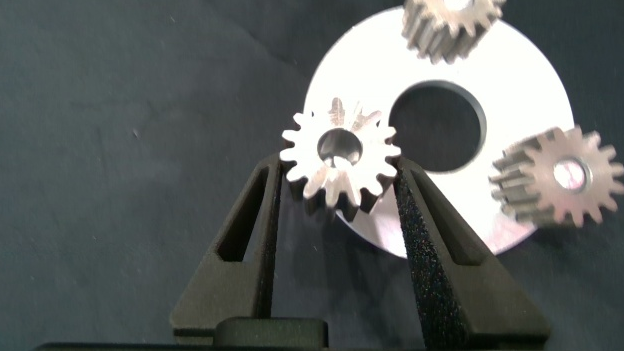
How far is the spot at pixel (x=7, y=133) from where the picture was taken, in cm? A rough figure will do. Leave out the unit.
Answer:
18
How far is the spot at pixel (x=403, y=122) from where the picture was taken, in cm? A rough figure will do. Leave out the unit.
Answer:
17
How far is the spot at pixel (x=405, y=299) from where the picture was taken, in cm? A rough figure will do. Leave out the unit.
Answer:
16
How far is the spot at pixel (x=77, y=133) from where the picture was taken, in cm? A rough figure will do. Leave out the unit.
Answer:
18
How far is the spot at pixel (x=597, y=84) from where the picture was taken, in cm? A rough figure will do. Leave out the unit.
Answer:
18
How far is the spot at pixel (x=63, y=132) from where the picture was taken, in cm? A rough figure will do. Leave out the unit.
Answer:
18
